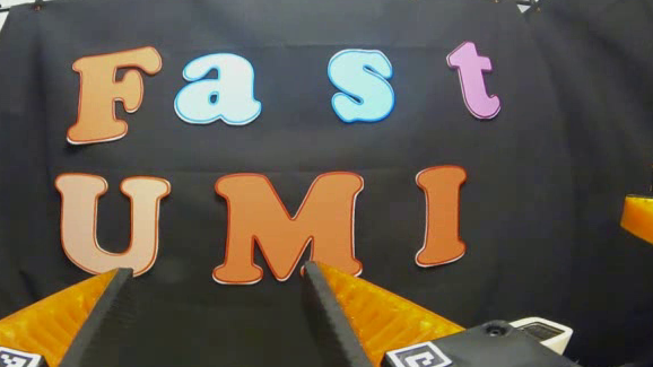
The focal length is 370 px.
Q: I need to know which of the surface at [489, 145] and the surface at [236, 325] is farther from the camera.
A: It would be the surface at [489, 145].
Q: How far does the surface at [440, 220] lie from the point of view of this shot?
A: Looks like 638 millimeters.
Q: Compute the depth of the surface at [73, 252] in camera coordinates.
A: The depth is 523 millimeters.
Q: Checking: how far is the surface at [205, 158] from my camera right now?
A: 566 millimeters or so.
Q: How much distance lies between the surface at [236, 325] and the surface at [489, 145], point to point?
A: Estimated: 596 millimeters.
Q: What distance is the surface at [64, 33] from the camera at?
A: Roughly 485 millimeters from the viewpoint.
